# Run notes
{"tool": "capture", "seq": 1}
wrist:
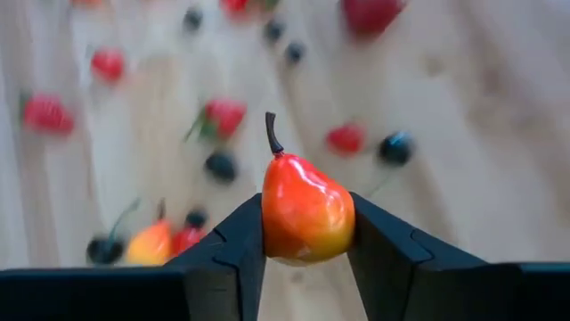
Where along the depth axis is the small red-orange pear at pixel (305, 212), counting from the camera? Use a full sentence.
Looking through the camera, the small red-orange pear at pixel (305, 212) is about 8.7cm away.
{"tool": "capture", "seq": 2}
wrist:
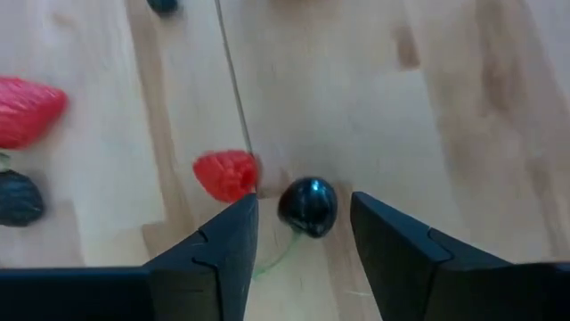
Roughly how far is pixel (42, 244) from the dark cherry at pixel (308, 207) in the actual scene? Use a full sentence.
Pixel (42, 244) and the dark cherry at pixel (308, 207) are 12.9cm apart.
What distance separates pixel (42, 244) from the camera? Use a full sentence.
The range from the camera to pixel (42, 244) is 13.8cm.
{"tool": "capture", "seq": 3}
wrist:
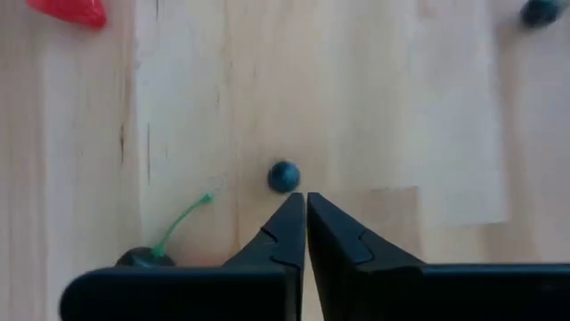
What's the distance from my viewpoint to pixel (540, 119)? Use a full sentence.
The camera is separated from pixel (540, 119) by 14.3cm.
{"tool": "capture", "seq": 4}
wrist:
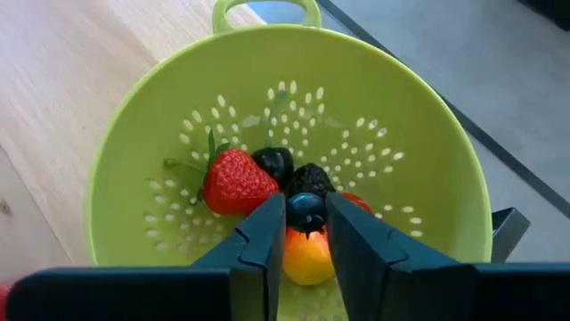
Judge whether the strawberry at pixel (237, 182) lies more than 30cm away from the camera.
no
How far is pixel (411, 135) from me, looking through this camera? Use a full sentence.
From the viewpoint of this photo, pixel (411, 135) is 14.7cm away.
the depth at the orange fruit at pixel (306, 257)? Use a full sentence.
The orange fruit at pixel (306, 257) lies at roughly 12.7cm from the camera.
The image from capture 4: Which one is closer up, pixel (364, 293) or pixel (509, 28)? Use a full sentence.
Of pixel (364, 293) and pixel (509, 28), the lower depth value goes to pixel (364, 293).
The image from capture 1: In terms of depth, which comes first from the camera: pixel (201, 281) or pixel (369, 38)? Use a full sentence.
Looking at pixel (201, 281) and pixel (369, 38), the camera sits closer to pixel (201, 281).
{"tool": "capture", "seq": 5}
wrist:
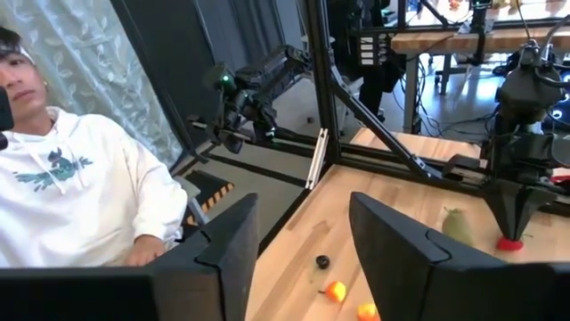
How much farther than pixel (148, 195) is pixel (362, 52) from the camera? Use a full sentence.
Relative to pixel (148, 195), pixel (362, 52) is further back by 81.8cm.
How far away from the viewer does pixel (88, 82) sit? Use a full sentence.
The camera's distance to pixel (88, 82) comes out to 196.5cm.
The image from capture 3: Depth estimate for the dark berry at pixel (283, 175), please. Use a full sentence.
Relative to the camera, the dark berry at pixel (283, 175) sits at a depth of 13.6cm.
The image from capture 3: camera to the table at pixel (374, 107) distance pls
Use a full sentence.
The estimated depth of the table at pixel (374, 107) from the camera is 14.1cm.
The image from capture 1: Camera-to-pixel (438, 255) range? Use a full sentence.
Pixel (438, 255) appears at a camera distance of 6.3cm.
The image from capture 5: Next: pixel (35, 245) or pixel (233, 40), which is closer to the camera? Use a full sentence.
Between pixel (35, 245) and pixel (233, 40), the one that comes first in depth is pixel (35, 245).
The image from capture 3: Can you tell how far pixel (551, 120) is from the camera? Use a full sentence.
Pixel (551, 120) appears at a camera distance of 14.3cm.
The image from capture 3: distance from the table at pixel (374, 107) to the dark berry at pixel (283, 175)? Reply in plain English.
Straight-line distance, the table at pixel (374, 107) to the dark berry at pixel (283, 175): 5.5cm.
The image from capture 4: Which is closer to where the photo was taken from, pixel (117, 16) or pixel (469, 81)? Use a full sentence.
In the depth comparison of pixel (117, 16) and pixel (469, 81), the closer one is pixel (117, 16).
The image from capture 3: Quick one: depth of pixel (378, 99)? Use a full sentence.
The distance from the camera to pixel (378, 99) is 14.1cm.
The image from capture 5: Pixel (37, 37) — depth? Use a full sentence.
The camera sees pixel (37, 37) at a depth of 172.8cm.
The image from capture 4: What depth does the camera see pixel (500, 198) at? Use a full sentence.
The estimated depth of pixel (500, 198) from the camera is 125.3cm.
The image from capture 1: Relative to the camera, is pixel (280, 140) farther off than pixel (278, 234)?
yes
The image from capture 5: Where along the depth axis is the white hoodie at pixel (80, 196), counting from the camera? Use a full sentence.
The depth of the white hoodie at pixel (80, 196) is 73.6cm.
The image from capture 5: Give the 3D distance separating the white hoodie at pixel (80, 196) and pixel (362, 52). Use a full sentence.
distance from the white hoodie at pixel (80, 196) to pixel (362, 52) is roughly 149.6cm
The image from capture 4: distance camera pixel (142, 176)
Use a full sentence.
Seen from the camera, pixel (142, 176) lies at a depth of 12.1cm.
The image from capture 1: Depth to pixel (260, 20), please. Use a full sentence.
In camera coordinates, pixel (260, 20) has a depth of 26.5cm.
